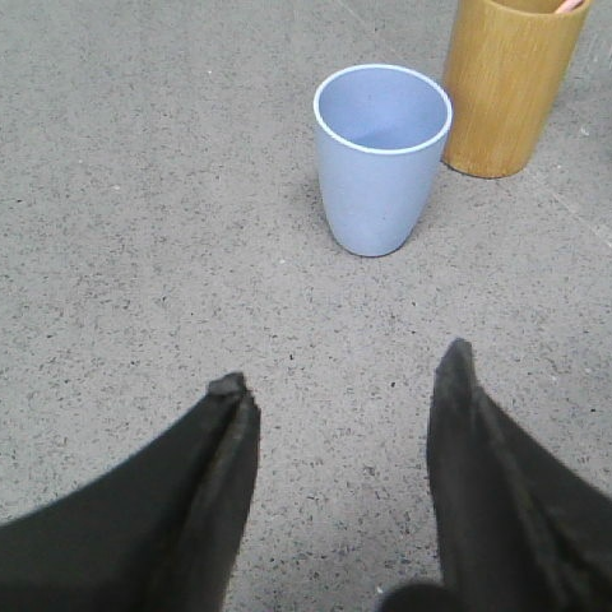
Operator: in this photo, which way does the bamboo cylinder at (511, 45) have to slide to end up at the blue cup at (384, 115): right or left?
Robot: Left.
Operator: Compared with 39 millimetres, is the blue cup at (384, 115) narrower?
Robot: No.
